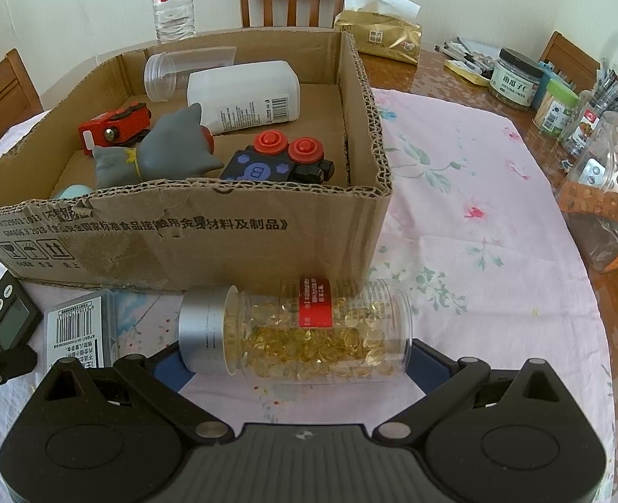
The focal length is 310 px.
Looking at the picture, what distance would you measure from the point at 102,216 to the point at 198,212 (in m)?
0.044

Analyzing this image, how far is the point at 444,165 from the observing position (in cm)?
23.8

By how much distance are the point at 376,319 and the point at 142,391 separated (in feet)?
0.310

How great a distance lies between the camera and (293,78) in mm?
208

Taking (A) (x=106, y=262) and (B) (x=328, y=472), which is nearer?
(B) (x=328, y=472)

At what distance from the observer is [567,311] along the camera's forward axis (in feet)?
0.531

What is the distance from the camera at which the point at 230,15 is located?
0.919 metres

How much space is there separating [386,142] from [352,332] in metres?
0.185

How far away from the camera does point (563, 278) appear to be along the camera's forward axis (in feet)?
0.582

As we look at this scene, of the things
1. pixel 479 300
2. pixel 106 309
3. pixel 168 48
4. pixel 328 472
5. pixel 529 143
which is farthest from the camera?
pixel 529 143

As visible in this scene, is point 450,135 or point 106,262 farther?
point 450,135

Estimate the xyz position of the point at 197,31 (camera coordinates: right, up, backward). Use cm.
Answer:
(-44.3, 89.9, -96.4)

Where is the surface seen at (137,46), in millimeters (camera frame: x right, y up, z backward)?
(-358, 442, -474)

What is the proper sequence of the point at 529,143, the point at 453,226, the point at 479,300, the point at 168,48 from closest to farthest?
the point at 479,300, the point at 453,226, the point at 168,48, the point at 529,143

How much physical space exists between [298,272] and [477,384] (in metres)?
0.087

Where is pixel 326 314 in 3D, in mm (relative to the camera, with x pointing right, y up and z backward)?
(6, -22, -109)

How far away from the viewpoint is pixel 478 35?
91.5 centimetres

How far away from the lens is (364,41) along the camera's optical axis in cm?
37.6

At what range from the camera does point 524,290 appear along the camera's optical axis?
0.171 meters

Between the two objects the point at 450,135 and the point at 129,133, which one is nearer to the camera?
the point at 129,133

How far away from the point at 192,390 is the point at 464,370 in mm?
121

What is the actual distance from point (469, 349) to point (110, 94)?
0.386 meters

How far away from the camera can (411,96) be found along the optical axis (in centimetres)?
30.9
